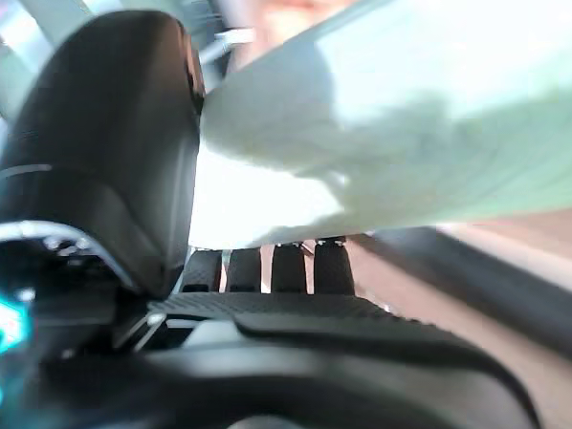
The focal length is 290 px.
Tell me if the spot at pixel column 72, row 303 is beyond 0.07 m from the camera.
No
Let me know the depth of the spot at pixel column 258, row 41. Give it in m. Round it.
Around 0.54 m.
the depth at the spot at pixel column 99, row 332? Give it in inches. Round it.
Its depth is about 2 in.
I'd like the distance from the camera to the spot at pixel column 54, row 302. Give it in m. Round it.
I'd say 0.05 m.
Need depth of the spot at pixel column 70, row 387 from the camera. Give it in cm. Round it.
About 4 cm from the camera.
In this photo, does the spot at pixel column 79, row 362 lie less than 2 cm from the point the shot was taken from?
No
